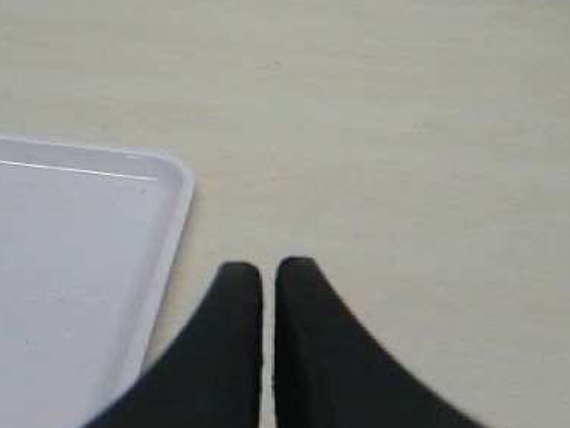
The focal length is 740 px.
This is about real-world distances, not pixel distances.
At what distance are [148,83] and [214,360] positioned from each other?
1.434 ft

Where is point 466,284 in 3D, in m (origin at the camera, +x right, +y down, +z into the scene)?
(0.090, 0.034, 0.384)

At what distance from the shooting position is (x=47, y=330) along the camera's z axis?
13.44 inches

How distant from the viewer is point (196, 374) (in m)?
0.082

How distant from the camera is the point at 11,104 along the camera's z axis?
470mm

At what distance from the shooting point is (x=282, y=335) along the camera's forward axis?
0.102 m

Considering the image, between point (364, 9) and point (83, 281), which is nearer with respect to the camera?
point (83, 281)

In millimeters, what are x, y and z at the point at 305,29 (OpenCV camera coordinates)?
(16, -146, 578)

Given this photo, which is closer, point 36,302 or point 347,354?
point 347,354

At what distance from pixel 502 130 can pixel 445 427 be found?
17.48 inches

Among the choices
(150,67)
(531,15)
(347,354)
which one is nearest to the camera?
(347,354)

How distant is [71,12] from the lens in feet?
1.870

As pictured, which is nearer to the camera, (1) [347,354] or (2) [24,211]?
(1) [347,354]

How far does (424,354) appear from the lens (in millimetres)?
349

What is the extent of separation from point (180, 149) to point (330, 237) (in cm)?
11.2

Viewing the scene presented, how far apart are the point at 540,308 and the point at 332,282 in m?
0.100

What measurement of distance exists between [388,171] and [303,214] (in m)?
0.068

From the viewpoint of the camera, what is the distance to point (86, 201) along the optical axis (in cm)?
40.8

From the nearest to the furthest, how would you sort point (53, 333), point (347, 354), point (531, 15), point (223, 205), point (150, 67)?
1. point (347, 354)
2. point (53, 333)
3. point (223, 205)
4. point (150, 67)
5. point (531, 15)

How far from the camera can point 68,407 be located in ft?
1.029

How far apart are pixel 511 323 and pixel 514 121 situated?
17.9cm

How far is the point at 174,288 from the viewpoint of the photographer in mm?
364

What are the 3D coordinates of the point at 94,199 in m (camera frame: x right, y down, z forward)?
(-0.106, -0.008, 0.410)
